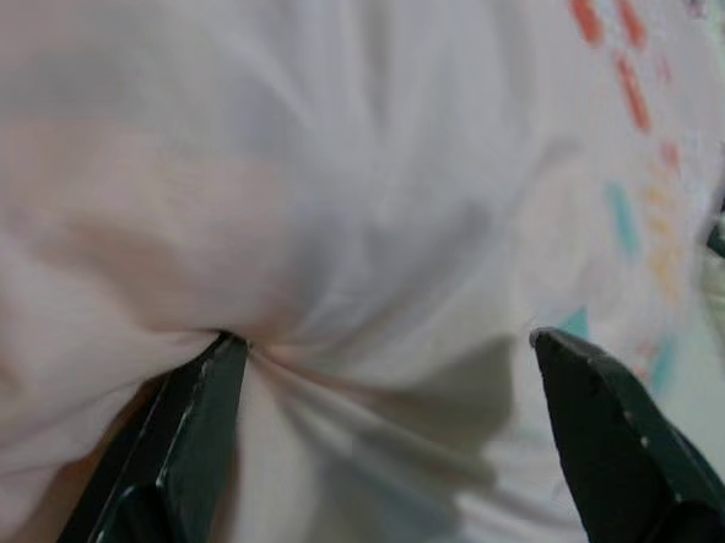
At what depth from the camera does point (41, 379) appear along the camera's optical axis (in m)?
0.06

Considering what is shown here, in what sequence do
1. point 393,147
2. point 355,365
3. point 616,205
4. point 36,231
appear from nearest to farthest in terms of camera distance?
point 36,231 < point 393,147 < point 355,365 < point 616,205

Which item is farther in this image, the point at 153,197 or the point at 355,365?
the point at 355,365

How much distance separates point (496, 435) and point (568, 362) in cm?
3.5

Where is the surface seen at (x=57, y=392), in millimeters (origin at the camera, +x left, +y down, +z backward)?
(40, 16, -65)

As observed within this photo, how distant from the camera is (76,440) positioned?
0.07 m

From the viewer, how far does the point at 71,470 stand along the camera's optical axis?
0.248 ft

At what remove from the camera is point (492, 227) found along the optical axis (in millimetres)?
110

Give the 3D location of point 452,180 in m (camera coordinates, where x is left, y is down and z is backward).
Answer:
(-0.017, -0.017, -0.096)

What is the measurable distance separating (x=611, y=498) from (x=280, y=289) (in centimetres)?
6.3

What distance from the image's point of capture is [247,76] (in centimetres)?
6.9

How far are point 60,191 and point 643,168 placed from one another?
0.690 feet

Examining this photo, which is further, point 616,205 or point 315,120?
point 616,205

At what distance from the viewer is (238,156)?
0.07 meters

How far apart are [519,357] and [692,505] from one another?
58mm

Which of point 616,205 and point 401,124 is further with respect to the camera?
point 616,205

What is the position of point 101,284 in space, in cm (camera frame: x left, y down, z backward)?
(3.5, 0.2, -6.7)

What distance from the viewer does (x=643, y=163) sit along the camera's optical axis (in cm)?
20.5

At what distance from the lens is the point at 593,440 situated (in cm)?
8.7

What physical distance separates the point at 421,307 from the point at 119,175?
0.07 m

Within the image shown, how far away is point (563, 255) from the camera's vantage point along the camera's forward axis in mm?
137

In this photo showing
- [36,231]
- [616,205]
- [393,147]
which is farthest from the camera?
[616,205]
